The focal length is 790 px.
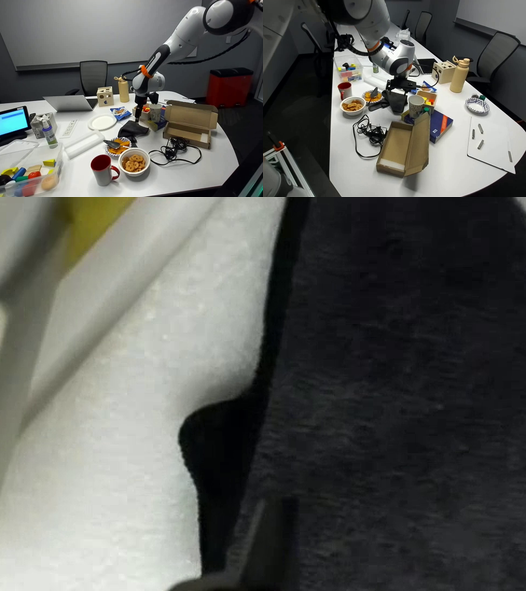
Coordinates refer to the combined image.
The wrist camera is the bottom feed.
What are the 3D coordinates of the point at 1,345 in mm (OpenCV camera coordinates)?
(-45, -8, 145)

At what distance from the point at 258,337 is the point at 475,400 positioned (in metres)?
0.07

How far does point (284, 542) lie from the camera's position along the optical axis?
0.448 ft

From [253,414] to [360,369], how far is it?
0.113ft

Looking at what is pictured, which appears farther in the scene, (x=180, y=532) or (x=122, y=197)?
(x=180, y=532)

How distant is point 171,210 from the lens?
223mm

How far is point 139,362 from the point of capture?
249 mm

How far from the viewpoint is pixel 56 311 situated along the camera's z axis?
239 millimetres

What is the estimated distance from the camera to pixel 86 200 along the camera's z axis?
0.603ft

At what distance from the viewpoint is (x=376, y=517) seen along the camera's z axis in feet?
0.73

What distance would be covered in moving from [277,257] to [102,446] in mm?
89

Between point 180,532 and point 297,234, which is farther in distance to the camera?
point 180,532

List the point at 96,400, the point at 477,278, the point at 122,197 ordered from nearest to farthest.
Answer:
the point at 122,197 < the point at 477,278 < the point at 96,400

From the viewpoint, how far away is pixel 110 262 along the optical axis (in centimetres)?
23.0

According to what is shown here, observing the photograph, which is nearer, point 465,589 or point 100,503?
point 465,589

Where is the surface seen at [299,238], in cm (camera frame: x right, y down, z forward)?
(1.0, -4.1, 21.4)

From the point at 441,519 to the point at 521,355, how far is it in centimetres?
5.2

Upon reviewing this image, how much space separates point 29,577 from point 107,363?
0.298 feet

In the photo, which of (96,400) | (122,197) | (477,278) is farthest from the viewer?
(96,400)

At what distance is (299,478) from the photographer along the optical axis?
0.22 metres

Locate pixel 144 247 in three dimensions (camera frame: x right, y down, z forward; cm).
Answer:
(-3.2, -4.1, 22.8)

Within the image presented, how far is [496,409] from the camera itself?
0.22m
